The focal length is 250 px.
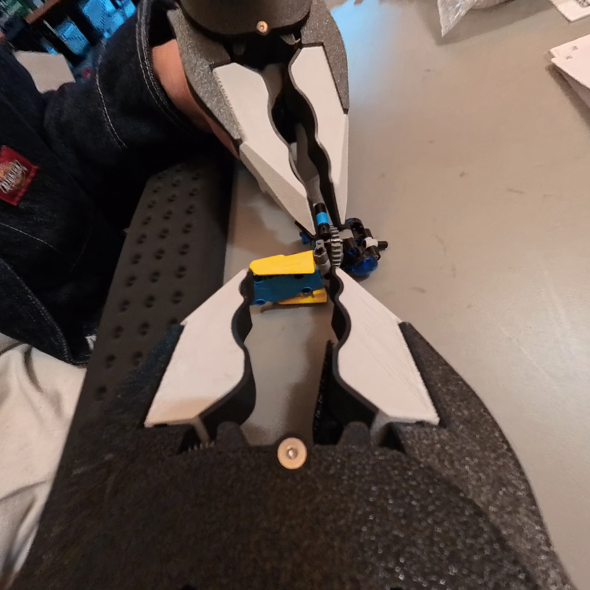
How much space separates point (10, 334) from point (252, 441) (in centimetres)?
20.7

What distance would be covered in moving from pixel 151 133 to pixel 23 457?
28.2 centimetres

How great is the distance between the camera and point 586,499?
0.313 feet

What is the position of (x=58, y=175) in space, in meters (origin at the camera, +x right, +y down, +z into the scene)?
(-0.233, -0.117, 0.243)

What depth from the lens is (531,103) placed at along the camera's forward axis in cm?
17.0

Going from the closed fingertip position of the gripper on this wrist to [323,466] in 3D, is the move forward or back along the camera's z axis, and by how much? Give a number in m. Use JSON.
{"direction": "back", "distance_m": 0.103}

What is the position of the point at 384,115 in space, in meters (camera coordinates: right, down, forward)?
(0.078, -0.156, 0.215)

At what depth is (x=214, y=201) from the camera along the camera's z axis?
0.224 metres

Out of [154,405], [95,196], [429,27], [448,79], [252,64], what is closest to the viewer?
[154,405]

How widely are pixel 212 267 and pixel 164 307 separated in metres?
0.046

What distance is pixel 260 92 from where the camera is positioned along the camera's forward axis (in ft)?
0.444

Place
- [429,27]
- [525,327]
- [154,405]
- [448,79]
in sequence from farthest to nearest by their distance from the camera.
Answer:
[429,27] > [448,79] > [525,327] > [154,405]

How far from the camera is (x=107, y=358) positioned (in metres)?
0.178

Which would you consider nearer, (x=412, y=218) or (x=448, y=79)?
(x=412, y=218)

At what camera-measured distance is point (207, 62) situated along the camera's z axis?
130mm

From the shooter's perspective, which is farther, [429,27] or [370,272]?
[429,27]

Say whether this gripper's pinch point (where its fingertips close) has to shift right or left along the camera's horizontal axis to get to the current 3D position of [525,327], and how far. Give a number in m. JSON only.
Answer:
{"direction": "right", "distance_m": 0.115}

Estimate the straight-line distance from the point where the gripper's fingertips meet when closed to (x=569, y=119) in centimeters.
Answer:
19.9

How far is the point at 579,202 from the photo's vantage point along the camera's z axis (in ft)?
0.447

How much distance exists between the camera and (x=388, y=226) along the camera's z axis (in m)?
0.172

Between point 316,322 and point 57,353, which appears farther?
point 57,353

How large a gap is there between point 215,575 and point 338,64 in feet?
0.687

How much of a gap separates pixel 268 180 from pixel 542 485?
18.7 centimetres

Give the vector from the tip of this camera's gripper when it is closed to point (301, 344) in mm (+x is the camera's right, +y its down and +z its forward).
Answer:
(5, 47, 9)

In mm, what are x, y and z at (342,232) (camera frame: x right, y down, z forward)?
(29, -38, 153)

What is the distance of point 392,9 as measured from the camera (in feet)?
0.897

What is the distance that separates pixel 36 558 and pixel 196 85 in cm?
17.7
